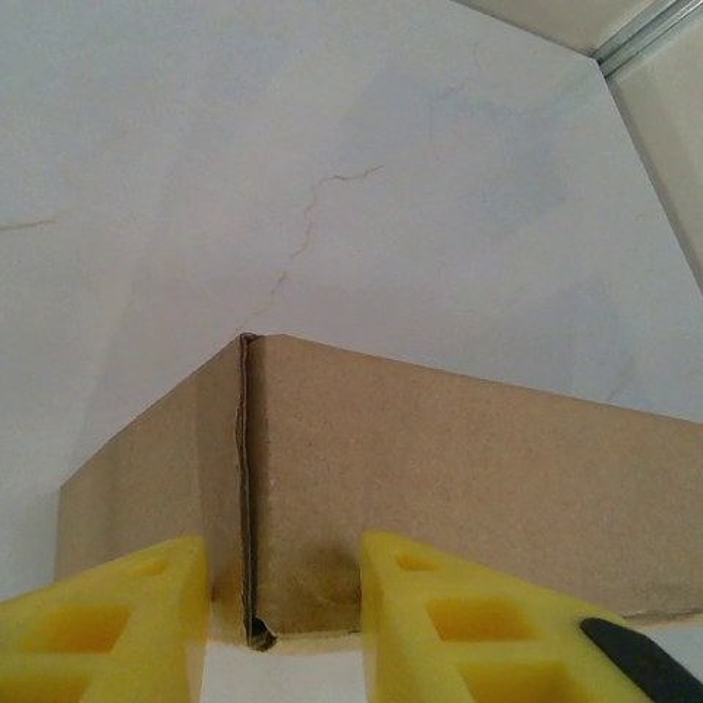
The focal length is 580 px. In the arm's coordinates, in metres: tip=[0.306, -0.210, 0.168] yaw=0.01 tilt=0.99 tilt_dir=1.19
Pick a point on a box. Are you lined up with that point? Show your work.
Box: at (293, 445)
Going straight down, the gripper lands at: (279, 565)
Offset right in the picture ≈ 0.001 m
Offset up in the picture ≈ 0.019 m
Picture right, in the arm's axes = (cos(yaw), sin(yaw)) = (cos(0.01), sin(0.01)) = (1.000, 0.010)
Picture up, in the arm's axes = (-sin(yaw), cos(yaw)) = (-0.010, 1.000)
Move = offset right × picture right + offset up × picture up = 0.001 × (1.000, 0.010) + 0.019 × (-0.010, 1.000) = (0.001, 0.019) m
Target = tip + move = (0.306, -0.210) + (0.001, 0.019) = (0.307, -0.191) m
Length of the move = √(0.001² + 0.019²) = 0.019 m
Lined up (within 0.02 m)? 0.019 < 0.02, so yes
